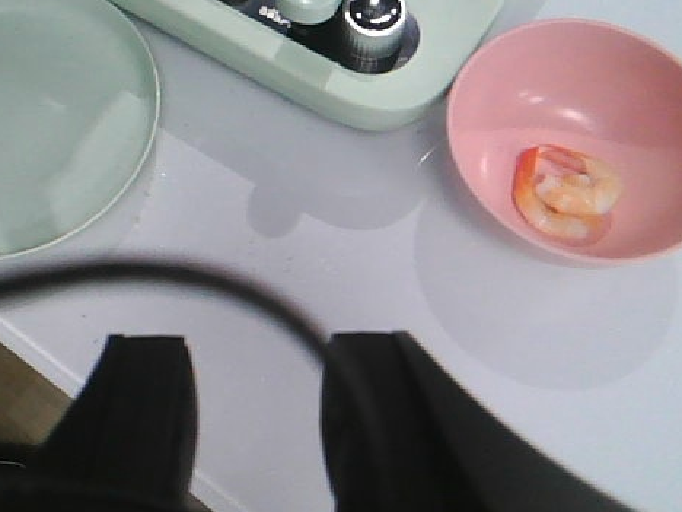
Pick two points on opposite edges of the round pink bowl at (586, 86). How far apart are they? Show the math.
True span ≈ 12.4 cm
Edges: (580, 21), (580, 258)
Span in the image = 258 - 21 = 237 px
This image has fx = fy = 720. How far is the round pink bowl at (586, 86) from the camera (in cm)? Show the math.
Distance = focal length · true span / span in the image = 720 · 12.4 / 237 = 37.7 cm
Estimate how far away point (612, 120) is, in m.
0.400
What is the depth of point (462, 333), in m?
0.374
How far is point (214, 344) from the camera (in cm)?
37.3
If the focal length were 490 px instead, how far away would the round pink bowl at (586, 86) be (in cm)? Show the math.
Distance = focal length · true span / span in the image = 490 · 12.4 / 237 = 25.6 cm
